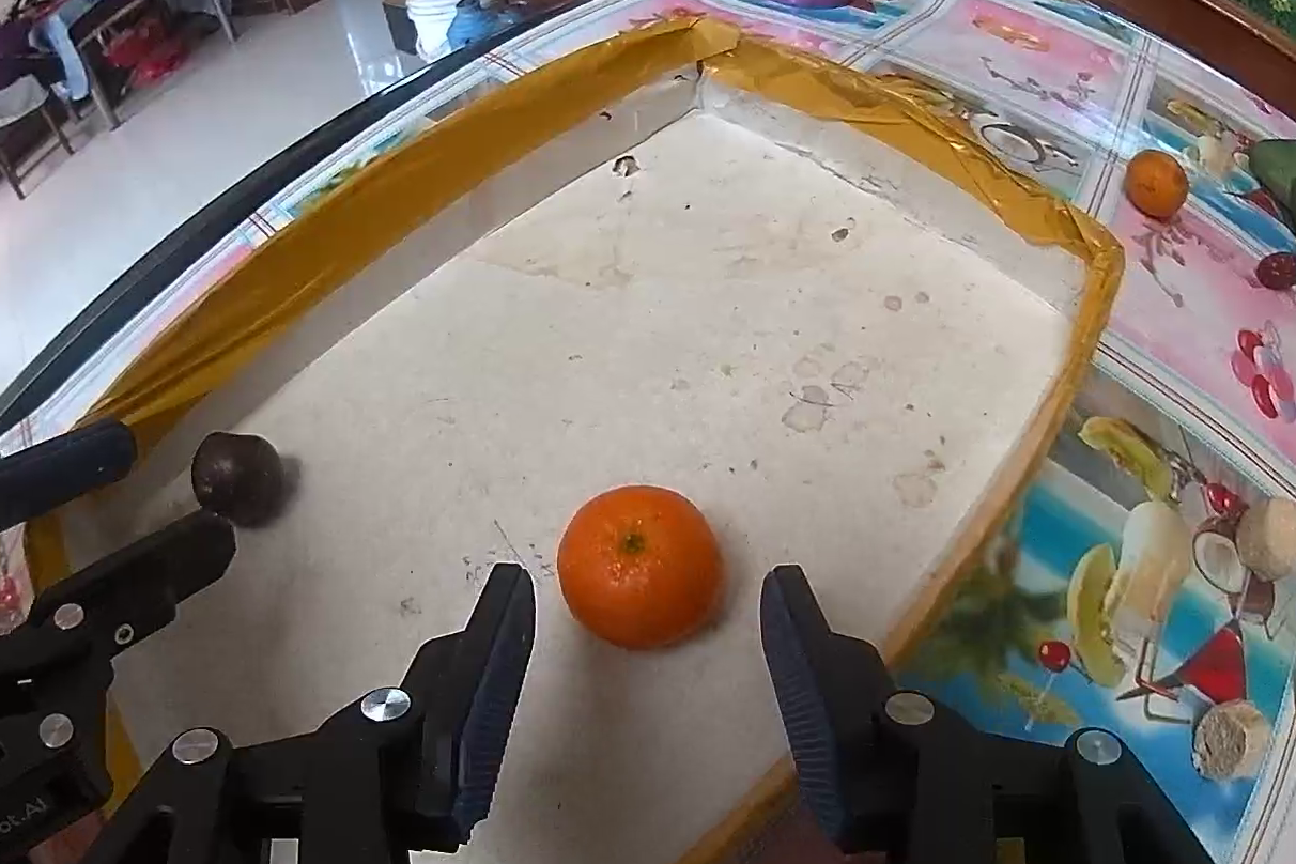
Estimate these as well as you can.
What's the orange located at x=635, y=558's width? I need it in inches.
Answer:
1.3
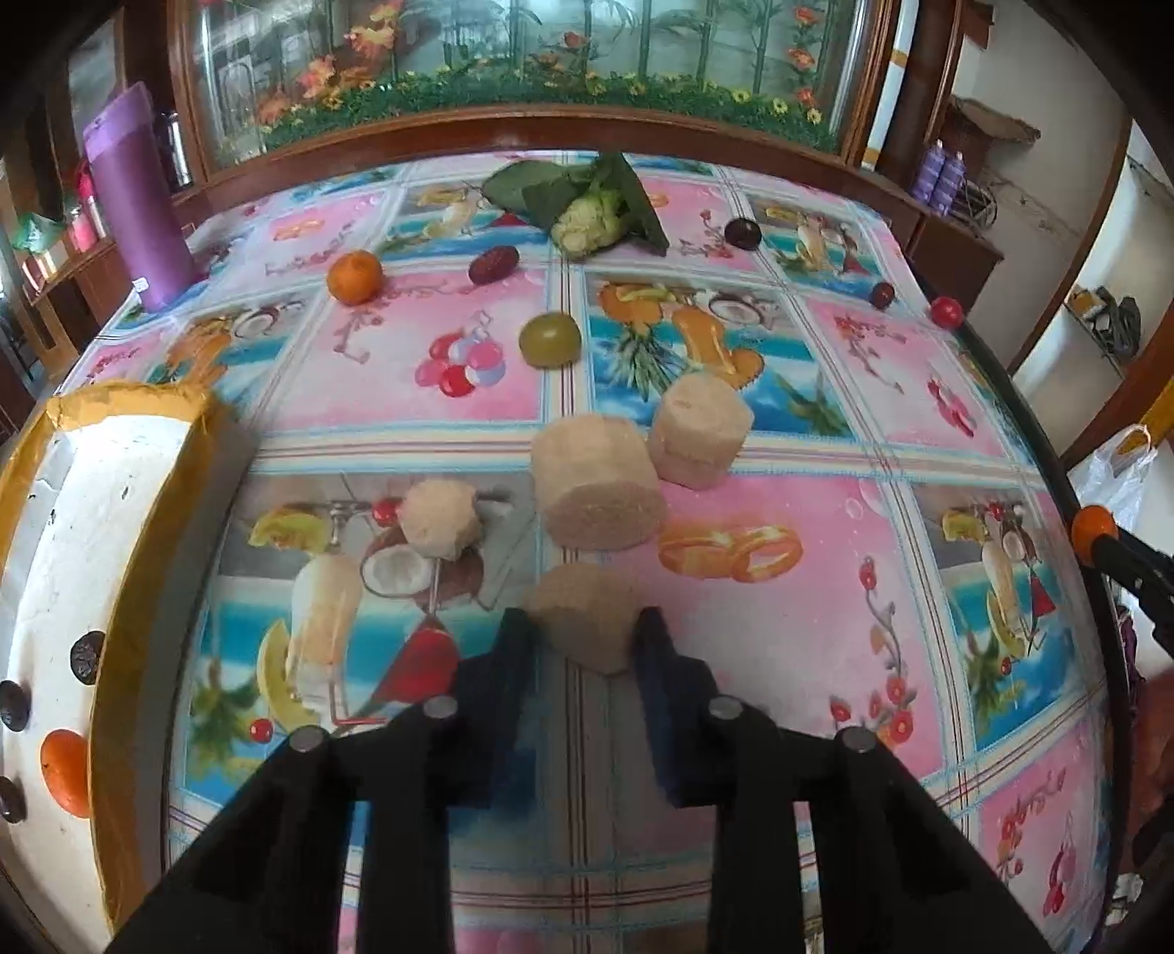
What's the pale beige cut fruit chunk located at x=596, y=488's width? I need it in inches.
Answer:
1.3
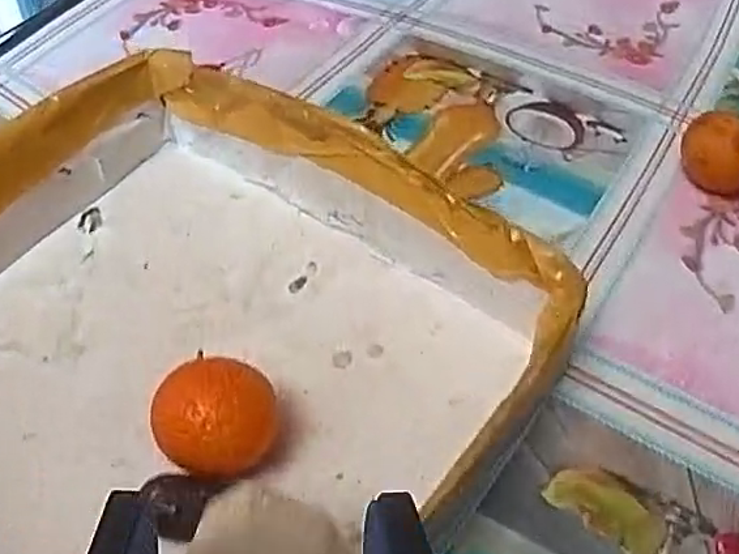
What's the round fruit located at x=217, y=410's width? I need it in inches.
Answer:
1.3
